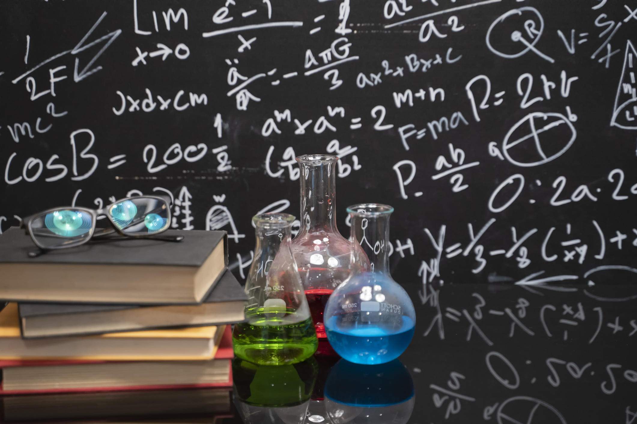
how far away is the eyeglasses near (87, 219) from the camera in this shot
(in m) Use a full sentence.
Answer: The eyeglasses near (87, 219) has a depth from the camera of 0.837 m.
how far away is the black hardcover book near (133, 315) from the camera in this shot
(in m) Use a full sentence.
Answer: The black hardcover book near (133, 315) has a depth from the camera of 0.763 m.
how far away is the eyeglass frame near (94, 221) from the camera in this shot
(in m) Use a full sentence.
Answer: The eyeglass frame near (94, 221) has a depth from the camera of 0.799 m.
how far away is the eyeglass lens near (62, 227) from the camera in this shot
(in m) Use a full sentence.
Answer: The eyeglass lens near (62, 227) has a depth from the camera of 0.822 m.
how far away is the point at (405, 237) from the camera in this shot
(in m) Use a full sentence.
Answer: The point at (405, 237) has a depth from the camera of 1.171 m.
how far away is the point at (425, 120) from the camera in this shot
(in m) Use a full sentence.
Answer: The point at (425, 120) has a depth from the camera of 1.134 m.
